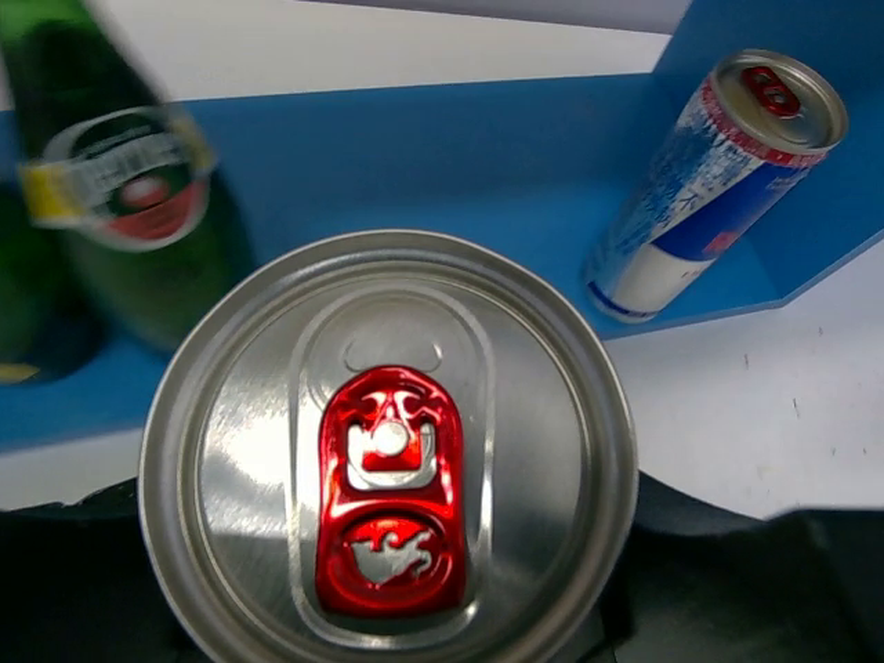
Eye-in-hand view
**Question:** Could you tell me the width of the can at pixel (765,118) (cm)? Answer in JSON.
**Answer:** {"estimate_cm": 4.9}

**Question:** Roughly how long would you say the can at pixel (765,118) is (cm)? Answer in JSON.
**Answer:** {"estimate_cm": 13.5}

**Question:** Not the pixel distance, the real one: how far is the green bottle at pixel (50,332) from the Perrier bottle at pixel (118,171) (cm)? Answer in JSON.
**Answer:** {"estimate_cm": 10.7}

